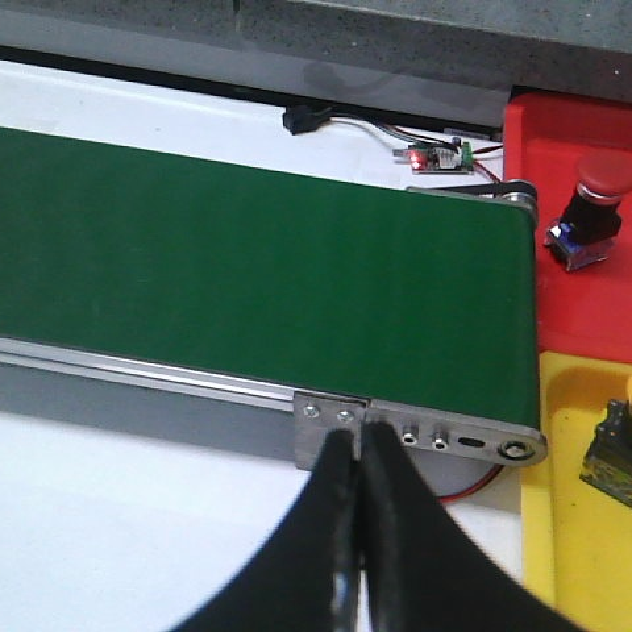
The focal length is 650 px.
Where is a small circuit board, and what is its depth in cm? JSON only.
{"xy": [427, 157], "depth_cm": 51.4}
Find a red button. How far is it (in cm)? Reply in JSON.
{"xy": [608, 171], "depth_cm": 39.0}
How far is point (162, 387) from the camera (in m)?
0.304
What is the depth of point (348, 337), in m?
0.310
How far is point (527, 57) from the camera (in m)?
0.482
